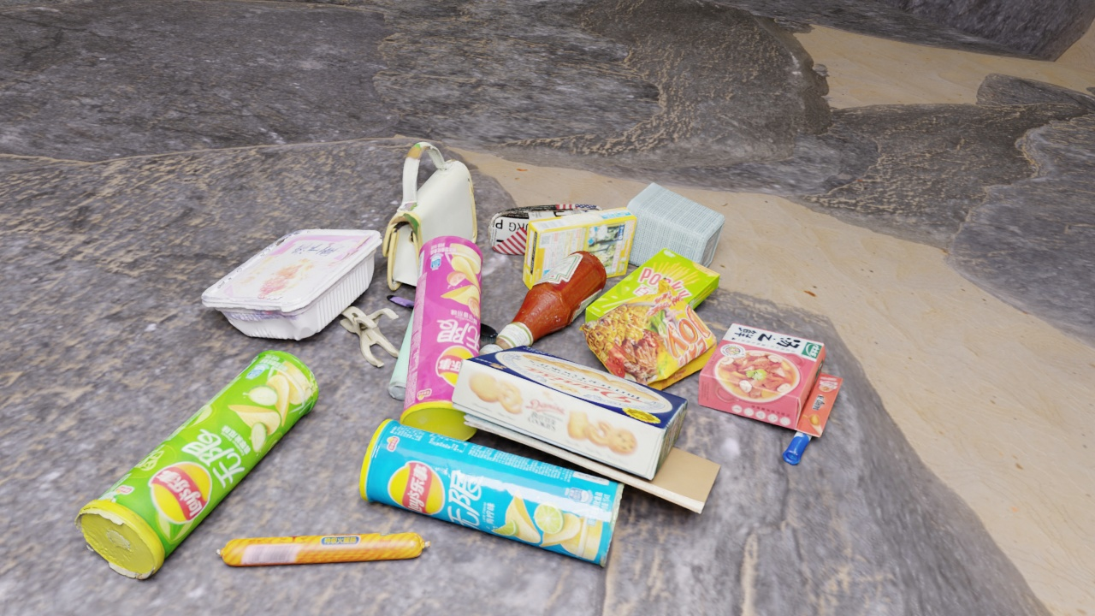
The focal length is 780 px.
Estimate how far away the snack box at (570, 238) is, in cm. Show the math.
Edge pixels: (524, 253), (634, 238)
Actual size parallel to the image plane ≈ 13.8 cm
Size in pixels = √((634 − 524)² + (253 − 238)²) = 111 px
Depth = focal length × actual size ÷ size in pixels = 780 × 13.8 ÷ 111 = 97.0 cm
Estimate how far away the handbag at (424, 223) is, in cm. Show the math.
Edge pixels: (435, 146), (395, 290)
Actual size parallel to the image plane ≈ 17.8 cm
Size in pixels = √((435 − 395)² + (290 − 146)²) = 149 px
Depth = focal length × actual size ÷ size in pixels = 780 × 17.8 ÷ 149 = 93.2 cm
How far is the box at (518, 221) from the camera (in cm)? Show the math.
Edge pixels: (489, 221), (597, 210)
Actual size parallel to the image plane ≈ 14.2 cm
Size in pixels = √((597 − 489)² + (221 − 210)²) = 109 px
Depth = focal length × actual size ÷ size in pixels = 780 × 14.2 ÷ 109 = 101.6 cm
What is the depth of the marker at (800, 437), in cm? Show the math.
Edge pixels: (823, 395), (787, 463)
Actual size parallel to the image plane ≈ 8.0 cm
Size in pixels = √((823 − 787)² + (463 − 395)²) = 77 px
Depth = focal length × actual size ÷ size in pixels = 780 × 8.0 ÷ 77 = 81.0 cm
